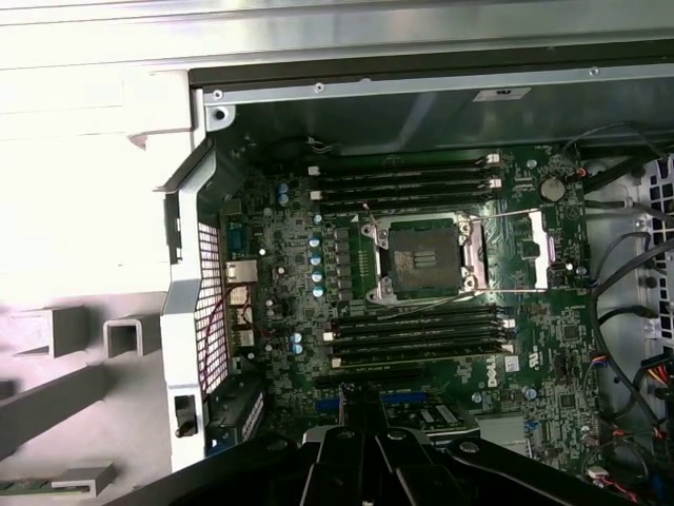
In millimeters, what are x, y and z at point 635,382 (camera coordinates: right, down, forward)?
(252, 102, 346)

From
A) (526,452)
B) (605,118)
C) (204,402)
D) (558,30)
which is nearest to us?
(204,402)

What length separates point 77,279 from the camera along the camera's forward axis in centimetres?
36.8

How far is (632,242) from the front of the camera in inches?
14.34

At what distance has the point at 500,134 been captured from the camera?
0.328m

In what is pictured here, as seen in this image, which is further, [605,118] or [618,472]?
[618,472]

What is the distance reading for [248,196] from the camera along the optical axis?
13.78 inches

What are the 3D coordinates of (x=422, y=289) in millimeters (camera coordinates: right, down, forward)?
(74, 24, 352)

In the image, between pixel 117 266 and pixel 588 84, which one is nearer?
pixel 588 84

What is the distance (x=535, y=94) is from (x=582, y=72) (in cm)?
3.8

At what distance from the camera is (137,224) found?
36.9 centimetres

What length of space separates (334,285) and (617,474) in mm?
288

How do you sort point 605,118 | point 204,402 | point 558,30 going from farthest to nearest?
1. point 558,30
2. point 605,118
3. point 204,402

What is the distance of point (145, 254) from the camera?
0.369 m

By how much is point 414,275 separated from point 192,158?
0.208 meters

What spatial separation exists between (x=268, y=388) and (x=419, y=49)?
325 millimetres

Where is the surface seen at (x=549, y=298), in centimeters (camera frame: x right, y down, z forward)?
(18.3, 3.2, 35.5)

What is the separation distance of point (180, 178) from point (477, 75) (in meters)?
0.159

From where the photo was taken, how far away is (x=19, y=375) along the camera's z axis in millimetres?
359

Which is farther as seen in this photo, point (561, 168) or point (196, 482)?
point (561, 168)

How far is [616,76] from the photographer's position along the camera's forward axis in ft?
0.679

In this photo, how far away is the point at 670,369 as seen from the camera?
312mm

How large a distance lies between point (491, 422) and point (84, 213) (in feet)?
1.295
